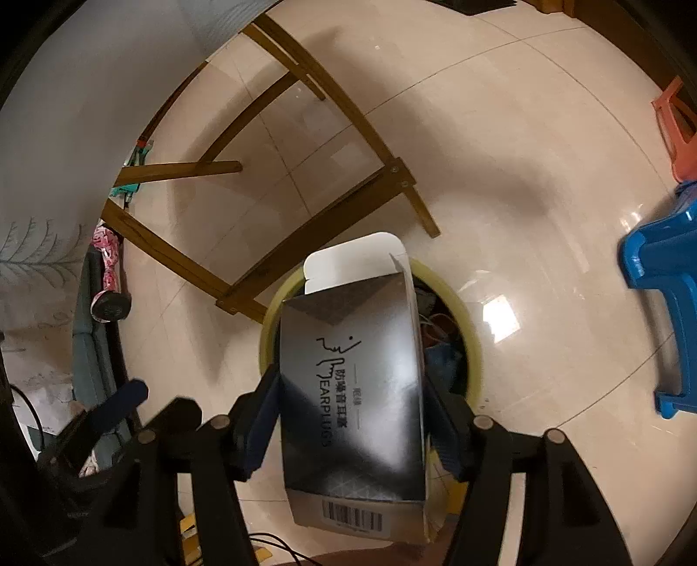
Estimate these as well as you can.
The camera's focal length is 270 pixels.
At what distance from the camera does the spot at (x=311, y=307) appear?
Depth: 11.3 cm.
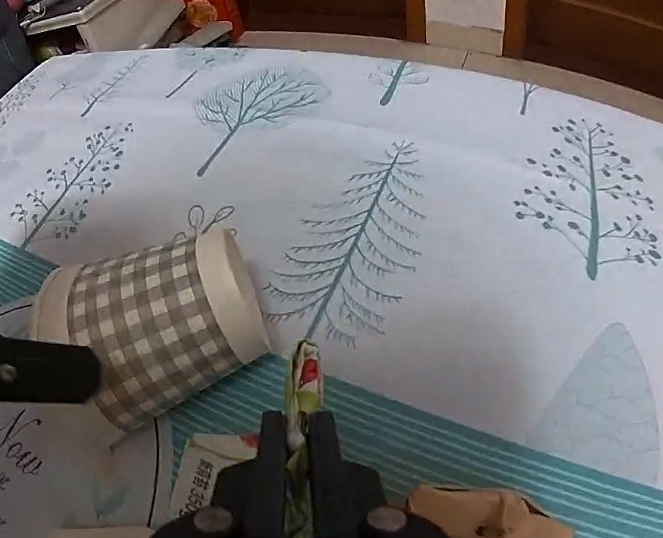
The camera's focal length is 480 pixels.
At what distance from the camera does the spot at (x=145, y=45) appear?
Depth: 151.9 cm.
